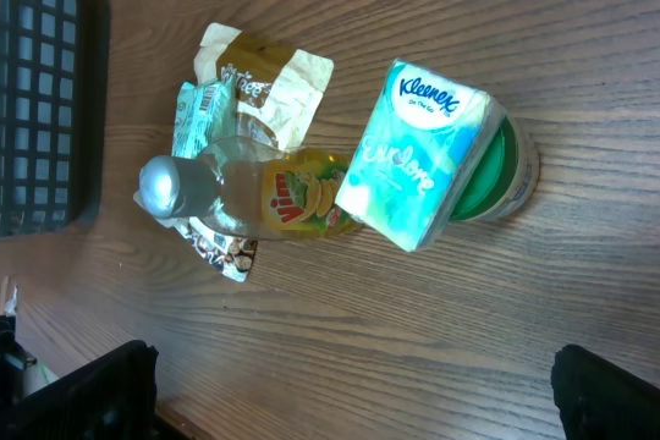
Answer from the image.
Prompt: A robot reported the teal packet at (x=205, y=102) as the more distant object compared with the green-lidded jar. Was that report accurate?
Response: Yes

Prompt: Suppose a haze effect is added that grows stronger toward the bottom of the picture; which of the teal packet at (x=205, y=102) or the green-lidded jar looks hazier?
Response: The green-lidded jar

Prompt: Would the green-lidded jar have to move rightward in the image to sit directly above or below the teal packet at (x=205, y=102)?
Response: No

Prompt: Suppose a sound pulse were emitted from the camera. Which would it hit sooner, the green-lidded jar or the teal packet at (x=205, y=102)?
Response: The green-lidded jar

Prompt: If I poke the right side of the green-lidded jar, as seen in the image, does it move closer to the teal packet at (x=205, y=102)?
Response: Yes

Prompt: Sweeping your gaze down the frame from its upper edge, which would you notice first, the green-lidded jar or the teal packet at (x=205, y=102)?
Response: The teal packet

